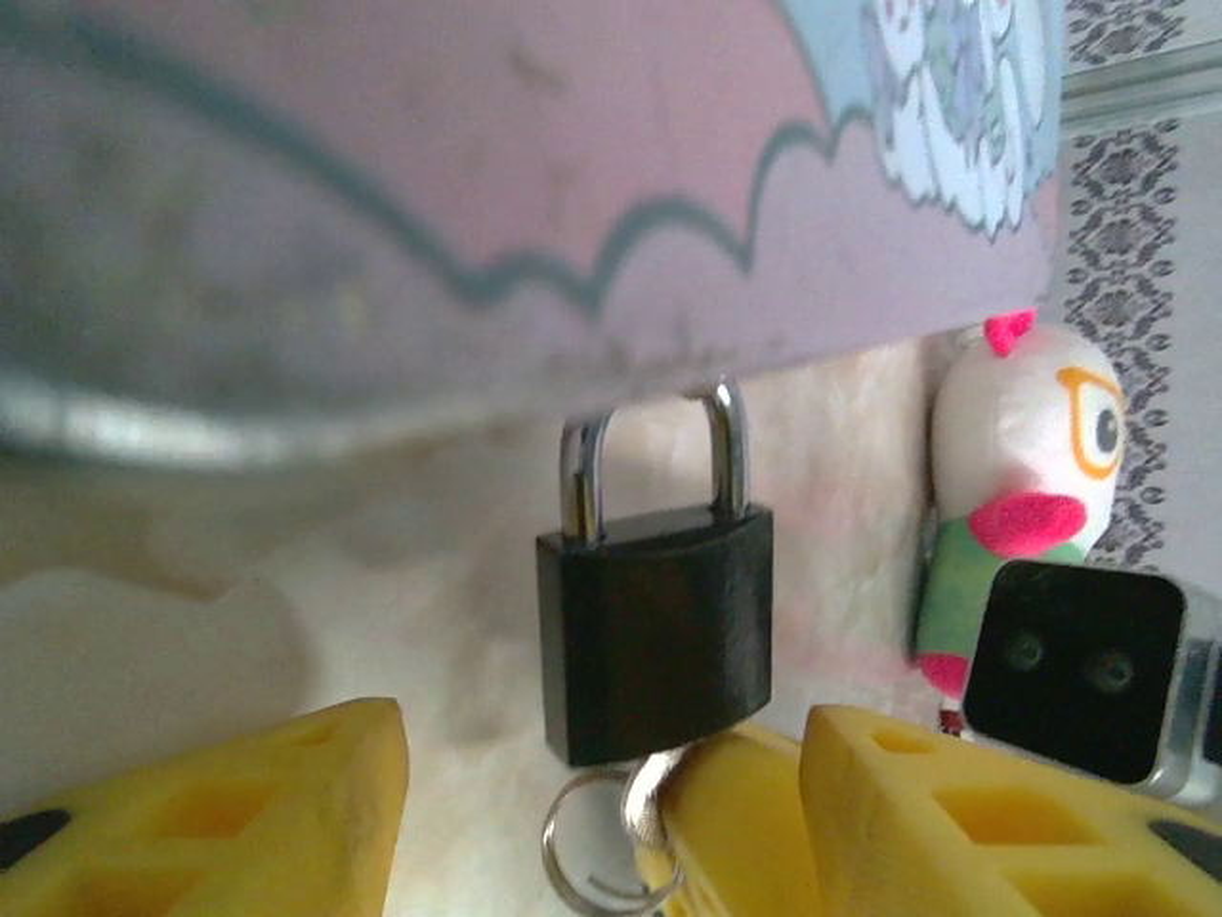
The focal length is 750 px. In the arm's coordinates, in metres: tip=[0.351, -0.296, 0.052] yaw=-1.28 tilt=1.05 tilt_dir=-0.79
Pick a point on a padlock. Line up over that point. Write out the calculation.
Padlock: pixel (655, 640)
Where the gripper would land: (595, 736)
Offset right in the image: about 0.005 m
Offset up in the image: about 0.012 m
Image right, in the arm's axes = (cos(yaw), sin(yaw)) = (cos(-1.28), sin(-1.28)) = (0.287, -0.958)
Image up, in the arm's axes = (-sin(yaw), cos(yaw)) = (0.958, 0.287)
Move = offset right * image right + offset up * image up = 0.005 * (0.287, -0.958) + 0.012 * (0.958, 0.287) = (0.013, -0.001) m
New position = tip + move = (0.351, -0.296) + (0.013, -0.001) = (0.364, -0.297) m
Distance to move = sqrt(0.013^2 + (-0.001)^2) = 0.013 m
Lined up before the move (within 0.02 m)? 0.013 < 0.02, so yes
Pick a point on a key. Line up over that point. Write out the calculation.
Key: pixel (648, 803)
Where the gripper would land: (595, 736)
Offset right in the image: about 0.014 m
Offset up in the image: about -0.013 m
Image right, in the arm's axes = (cos(yaw), sin(yaw)) = (cos(-1.28), sin(-1.28)) = (0.287, -0.958)
Image up, in the arm's axes = (-sin(yaw), cos(yaw)) = (0.958, 0.287)
Move = offset right * image right + offset up * image up = 0.014 * (0.287, -0.958) + (-0.013) * (0.958, 0.287) = (-0.008, -0.017) m
New position = tip + move = (0.351, -0.296) + (-0.008, -0.017) = (0.343, -0.313) m
Distance to move = sqrt((-0.008)^2 + (-0.017)^2) = 0.019 m
Lined up before the move (within 0.02 m)? 0.019 < 0.02, so yes
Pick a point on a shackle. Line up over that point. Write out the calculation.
Shackle: pixel (724, 449)
Where the gripper would land: (595, 736)
Offset right in the image: about 0.017 m
Offset up in the image: about 0.037 m
Image right, in the arm's axes = (cos(yaw), sin(yaw)) = (cos(-1.28), sin(-1.28)) = (0.287, -0.958)
Image up, in the arm's axes = (-sin(yaw), cos(yaw)) = (0.958, 0.287)
Move = offset right * image right + offset up * image up = 0.017 * (0.287, -0.958) + 0.037 * (0.958, 0.287) = (0.040, -0.006) m
New position = tip + move = (0.351, -0.296) + (0.040, -0.006) = (0.391, -0.302) m
Distance to move = sqrt(0.040^2 + (-0.006)^2) = 0.040 m
Lined up before the move (within 0.02 m)? 0.040 >= 0.02, so no
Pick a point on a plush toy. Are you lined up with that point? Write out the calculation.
Plush toy: pixel (1022, 478)
Where the gripper would land: (595, 736)
Offset right in the image: about 0.301 m
Offset up in the image: about 0.021 m
Image right, in the arm's axes = (cos(yaw), sin(yaw)) = (cos(-1.28), sin(-1.28)) = (0.287, -0.958)
Image up, in the arm's axes = (-sin(yaw), cos(yaw)) = (0.958, 0.287)
Move = offset right * image right + offset up * image up = 0.301 * (0.287, -0.958) + 0.021 * (0.958, 0.287) = (0.107, -0.282) m
New position = tip + move = (0.351, -0.296) + (0.107, -0.282) = (0.458, -0.578) m
Distance to move = sqrt(0.107^2 + (-0.282)^2) = 0.302 m
Lined up (within 0.02 m)? 0.302 >= 0.02, so no
